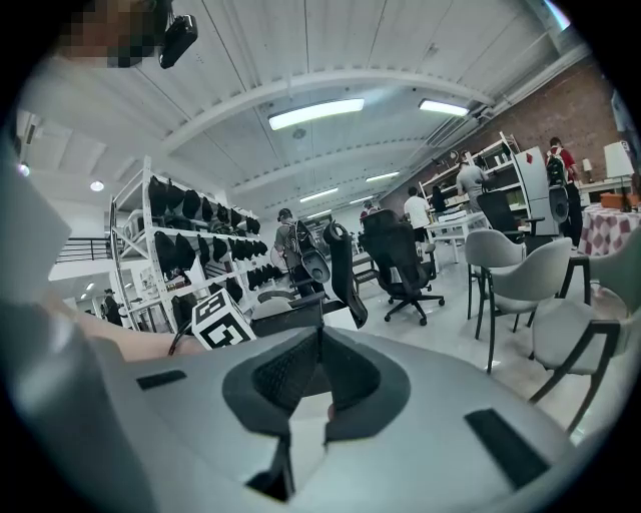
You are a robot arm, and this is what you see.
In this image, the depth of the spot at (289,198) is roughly 453 cm.
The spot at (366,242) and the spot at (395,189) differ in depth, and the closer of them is the spot at (366,242).
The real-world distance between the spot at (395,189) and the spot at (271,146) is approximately 446 cm.
